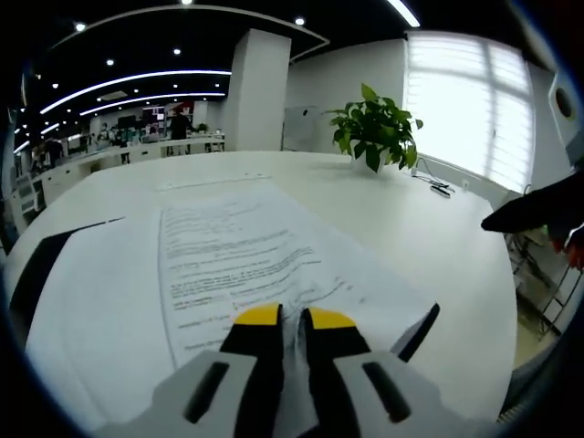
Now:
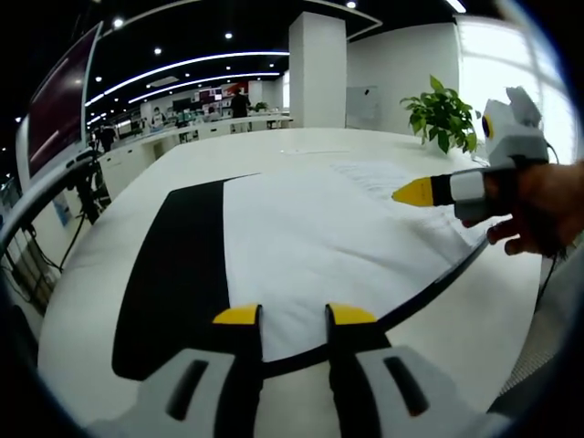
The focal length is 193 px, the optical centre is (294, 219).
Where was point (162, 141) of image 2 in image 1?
[101, 162]
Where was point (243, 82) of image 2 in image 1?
[189, 102]
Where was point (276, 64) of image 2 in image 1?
[221, 84]
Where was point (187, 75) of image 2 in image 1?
[136, 91]
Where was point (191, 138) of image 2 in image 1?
[132, 159]
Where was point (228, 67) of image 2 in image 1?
[175, 85]
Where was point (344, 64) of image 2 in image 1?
[284, 84]
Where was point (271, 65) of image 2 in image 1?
[217, 85]
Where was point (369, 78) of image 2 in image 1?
[310, 99]
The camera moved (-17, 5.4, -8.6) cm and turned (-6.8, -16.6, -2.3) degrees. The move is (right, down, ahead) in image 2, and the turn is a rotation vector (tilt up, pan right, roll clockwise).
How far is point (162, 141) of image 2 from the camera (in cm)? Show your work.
Match in image 1: (101, 162)
Lens distortion: too large to triangulate
Depth by eye ≈ 237.5 cm
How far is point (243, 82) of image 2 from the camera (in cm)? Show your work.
Match in image 1: (189, 102)
Lens distortion: too large to triangulate
Depth by eye ≈ 546.7 cm
